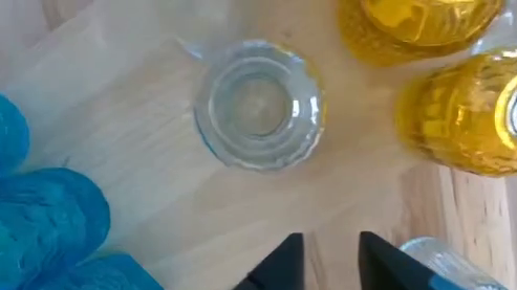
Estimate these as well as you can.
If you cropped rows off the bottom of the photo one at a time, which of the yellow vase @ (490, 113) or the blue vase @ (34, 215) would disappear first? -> the blue vase
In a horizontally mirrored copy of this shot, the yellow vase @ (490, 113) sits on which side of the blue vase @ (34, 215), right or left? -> left
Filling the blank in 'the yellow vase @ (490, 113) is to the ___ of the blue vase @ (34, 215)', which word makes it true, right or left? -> right
